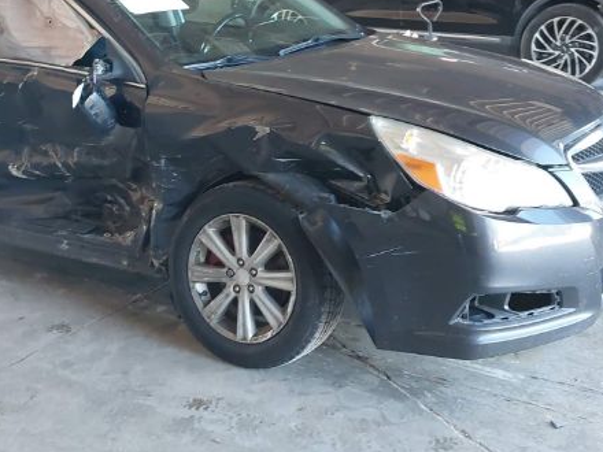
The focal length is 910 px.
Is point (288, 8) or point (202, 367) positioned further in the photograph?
point (288, 8)

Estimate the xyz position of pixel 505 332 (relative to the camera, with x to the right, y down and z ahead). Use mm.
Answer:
(602, 312, 2818)

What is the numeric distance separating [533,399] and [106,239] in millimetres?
1574

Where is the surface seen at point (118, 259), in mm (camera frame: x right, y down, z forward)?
(-673, 124, 3330)

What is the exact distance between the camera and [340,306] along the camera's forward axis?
9.99 feet

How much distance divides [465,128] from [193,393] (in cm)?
122

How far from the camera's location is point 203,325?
319cm

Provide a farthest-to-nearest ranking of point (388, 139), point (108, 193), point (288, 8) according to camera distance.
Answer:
point (288, 8) > point (108, 193) > point (388, 139)

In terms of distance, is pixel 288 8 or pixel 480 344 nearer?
pixel 480 344

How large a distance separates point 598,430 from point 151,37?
76.7 inches

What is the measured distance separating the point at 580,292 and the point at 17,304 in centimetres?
214

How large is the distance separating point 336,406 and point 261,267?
497 mm

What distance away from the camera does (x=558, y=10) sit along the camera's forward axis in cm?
764

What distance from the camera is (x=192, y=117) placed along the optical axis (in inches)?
119

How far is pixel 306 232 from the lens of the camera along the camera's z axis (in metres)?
2.86

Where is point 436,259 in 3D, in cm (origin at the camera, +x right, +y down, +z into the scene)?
(39, 9, 272)

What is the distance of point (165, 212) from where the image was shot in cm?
316

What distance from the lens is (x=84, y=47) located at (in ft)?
11.2

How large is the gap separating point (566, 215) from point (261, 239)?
37.4 inches

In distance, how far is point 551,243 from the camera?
2.78 m

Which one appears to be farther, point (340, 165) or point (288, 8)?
point (288, 8)

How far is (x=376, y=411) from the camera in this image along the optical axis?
9.70 feet

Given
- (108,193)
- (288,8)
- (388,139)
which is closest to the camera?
(388,139)
